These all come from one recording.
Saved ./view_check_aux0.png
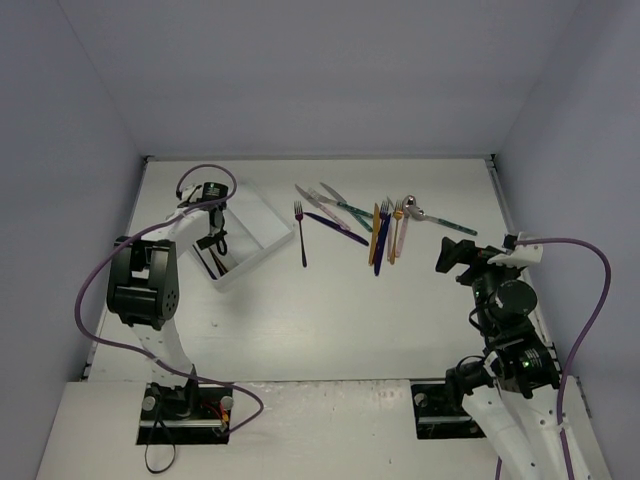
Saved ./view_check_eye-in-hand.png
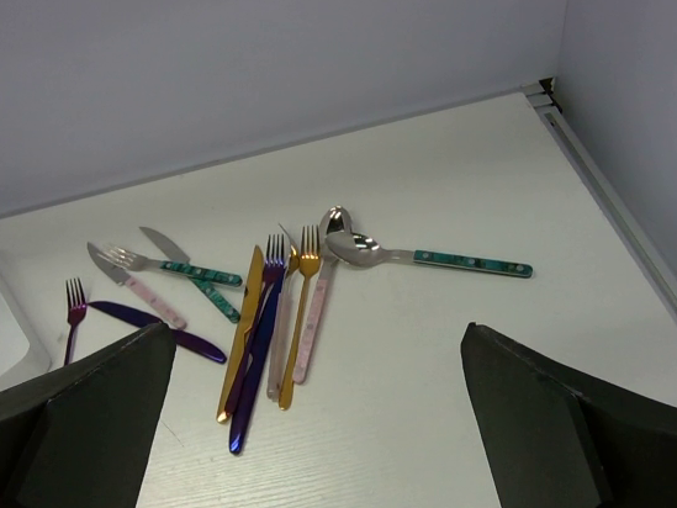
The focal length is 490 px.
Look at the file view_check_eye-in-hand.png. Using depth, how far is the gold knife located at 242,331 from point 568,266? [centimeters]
32.8
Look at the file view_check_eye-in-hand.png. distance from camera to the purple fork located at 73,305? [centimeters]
57.1
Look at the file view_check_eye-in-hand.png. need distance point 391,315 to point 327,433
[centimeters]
13.0
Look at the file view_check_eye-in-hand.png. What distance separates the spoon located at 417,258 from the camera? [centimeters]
51.0
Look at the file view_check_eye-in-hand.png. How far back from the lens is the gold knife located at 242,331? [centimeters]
49.5
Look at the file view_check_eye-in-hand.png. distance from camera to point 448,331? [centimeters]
45.5
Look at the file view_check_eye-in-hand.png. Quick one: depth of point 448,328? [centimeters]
45.7
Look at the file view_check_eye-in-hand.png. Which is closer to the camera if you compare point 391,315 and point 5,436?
point 5,436
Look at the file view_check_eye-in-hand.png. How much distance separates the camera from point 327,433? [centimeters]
41.4
